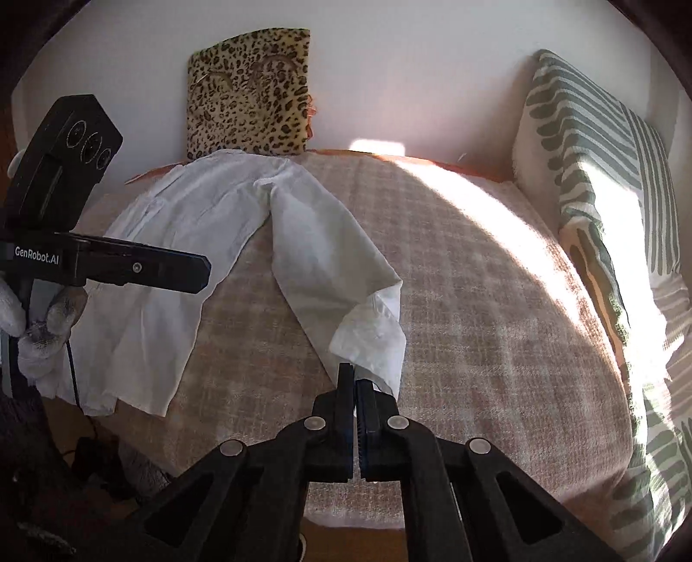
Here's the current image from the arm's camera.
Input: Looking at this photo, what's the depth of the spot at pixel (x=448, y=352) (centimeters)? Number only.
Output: 22.7
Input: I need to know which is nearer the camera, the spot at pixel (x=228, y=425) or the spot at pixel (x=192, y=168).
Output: spot at pixel (x=228, y=425)
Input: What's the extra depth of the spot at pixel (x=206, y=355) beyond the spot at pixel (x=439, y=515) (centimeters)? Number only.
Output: 17.6
